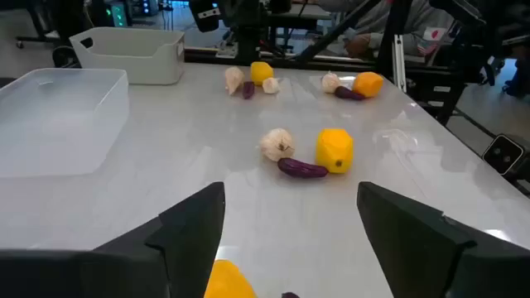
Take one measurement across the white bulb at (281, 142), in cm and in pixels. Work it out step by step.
Physical span ≈ 4.1 cm
Endpoints: (261, 148), (292, 140)
Apparent span = sqrt((292 - 261)^2 + (148 - 140)^2) = 32 px
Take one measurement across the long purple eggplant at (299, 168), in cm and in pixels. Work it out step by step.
Physical span ≈ 5.8 cm
Endpoints: (278, 163), (324, 176)
Apparent span = sqrt((324 - 278)^2 + (176 - 163)^2) = 48 px
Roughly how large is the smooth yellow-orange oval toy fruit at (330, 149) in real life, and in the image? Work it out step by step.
Physical span ≈ 4.4 cm
Endpoints: (316, 149), (353, 151)
Apparent span = sqrt((353 - 316)^2 + (151 - 149)^2) = 37 px
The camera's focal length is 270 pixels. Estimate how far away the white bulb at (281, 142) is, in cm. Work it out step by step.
Distance from the camera = focal length * physical span / apparent span = 270 * 4.1 / 32 = 34.6 cm
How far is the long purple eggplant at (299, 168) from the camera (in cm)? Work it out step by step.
Distance from the camera = focal length * physical span / apparent span = 270 * 5.8 / 48 = 32.6 cm
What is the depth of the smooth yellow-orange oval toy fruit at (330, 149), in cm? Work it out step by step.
Distance from the camera = focal length * physical span / apparent span = 270 * 4.4 / 37 = 32.1 cm
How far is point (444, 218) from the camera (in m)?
0.073
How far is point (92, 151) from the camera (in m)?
0.305
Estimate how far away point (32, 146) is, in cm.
28.8
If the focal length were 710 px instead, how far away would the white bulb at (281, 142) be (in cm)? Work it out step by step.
Distance from the camera = focal length * physical span / apparent span = 710 * 4.1 / 32 = 91.0 cm
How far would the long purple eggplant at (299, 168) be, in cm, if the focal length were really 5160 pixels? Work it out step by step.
Distance from the camera = focal length * physical span / apparent span = 5160 * 5.8 / 48 = 623.5 cm
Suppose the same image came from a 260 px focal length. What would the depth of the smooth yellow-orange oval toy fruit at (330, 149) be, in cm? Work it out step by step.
Distance from the camera = focal length * physical span / apparent span = 260 * 4.4 / 37 = 30.9 cm
